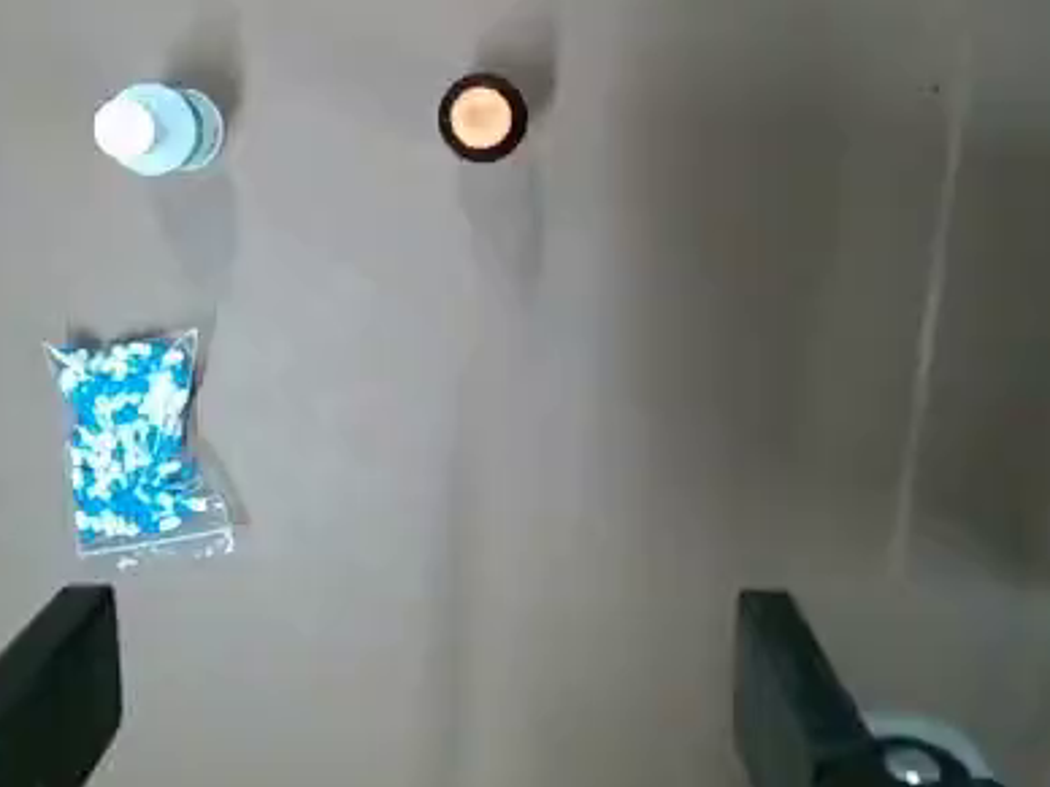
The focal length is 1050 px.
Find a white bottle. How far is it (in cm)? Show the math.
Position in the image: (155, 128)
Edges: (158, 85), (158, 174)
Span in pixels = 174 - 85 = 89 px
Actual span ≈ 4.5 cm
Distance from the camera = focal length * actual span / span in pixels = 1050 * 4.5 / 89 = 53.1 cm
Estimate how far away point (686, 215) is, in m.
0.599
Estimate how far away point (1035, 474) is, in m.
0.612
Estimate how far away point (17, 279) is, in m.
0.610
